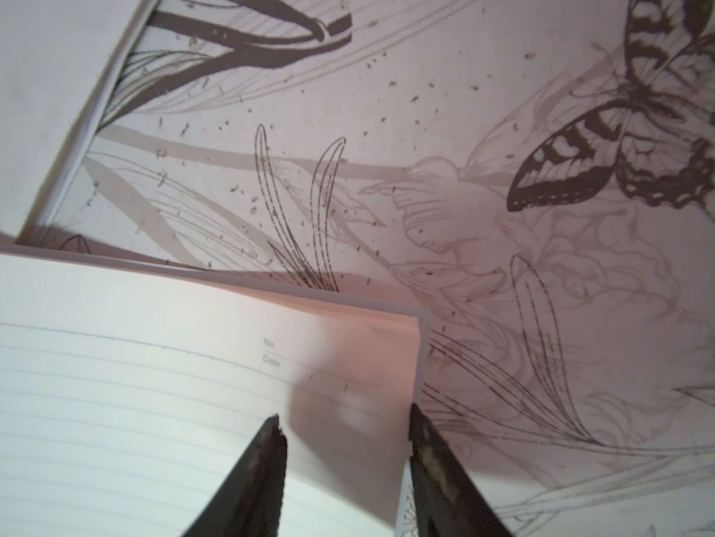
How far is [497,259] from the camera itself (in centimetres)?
10.5

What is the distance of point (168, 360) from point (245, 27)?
0.390 ft

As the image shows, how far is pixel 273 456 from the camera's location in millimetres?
83

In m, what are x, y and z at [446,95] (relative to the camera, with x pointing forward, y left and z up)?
(0.103, -0.030, 0.055)

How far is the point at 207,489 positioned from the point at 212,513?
0.230 feet

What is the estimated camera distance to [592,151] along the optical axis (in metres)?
0.10

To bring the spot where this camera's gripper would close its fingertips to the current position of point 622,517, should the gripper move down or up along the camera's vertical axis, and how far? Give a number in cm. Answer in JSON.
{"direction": "down", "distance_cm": 2.8}

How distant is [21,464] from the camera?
0.384ft

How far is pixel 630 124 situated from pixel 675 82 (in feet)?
0.06

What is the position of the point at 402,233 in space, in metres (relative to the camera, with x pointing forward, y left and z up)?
(0.107, -0.015, 0.012)

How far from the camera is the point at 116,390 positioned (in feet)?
0.37

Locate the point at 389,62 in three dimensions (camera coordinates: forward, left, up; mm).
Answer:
(104, -11, 67)

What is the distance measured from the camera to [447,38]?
0.336 feet

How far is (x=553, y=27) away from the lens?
99 mm

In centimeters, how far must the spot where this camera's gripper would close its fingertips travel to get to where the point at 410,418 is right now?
2.2

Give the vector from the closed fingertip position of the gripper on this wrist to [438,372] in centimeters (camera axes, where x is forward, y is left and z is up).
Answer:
(1.2, -3.2, 1.5)

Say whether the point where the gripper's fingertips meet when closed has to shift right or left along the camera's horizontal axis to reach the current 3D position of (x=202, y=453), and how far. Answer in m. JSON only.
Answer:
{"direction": "left", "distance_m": 0.056}

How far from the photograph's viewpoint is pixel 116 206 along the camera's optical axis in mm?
116

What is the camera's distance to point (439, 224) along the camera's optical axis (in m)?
0.11

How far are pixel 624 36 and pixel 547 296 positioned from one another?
8.0cm

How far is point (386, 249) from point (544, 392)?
0.230 feet

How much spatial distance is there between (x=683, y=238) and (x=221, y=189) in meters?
0.16
